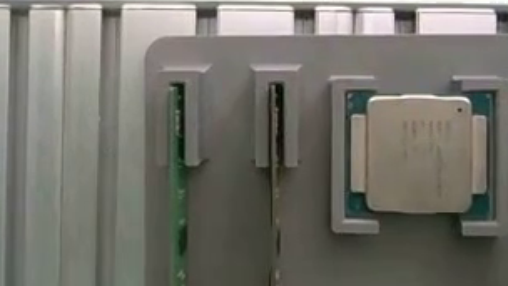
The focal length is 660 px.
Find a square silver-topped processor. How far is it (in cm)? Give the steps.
Pixel: (420, 137)
Endpoints: (419, 96), (419, 213)
Apparent span = 213 − 96 = 117 px
Actual span ≈ 4.3 cm
Distance = focal length × actual span ÷ apparent span = 660 × 4.3 ÷ 117 = 24.3 cm
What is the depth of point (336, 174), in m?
0.247
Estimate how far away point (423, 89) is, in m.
0.255
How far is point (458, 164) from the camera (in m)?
0.240
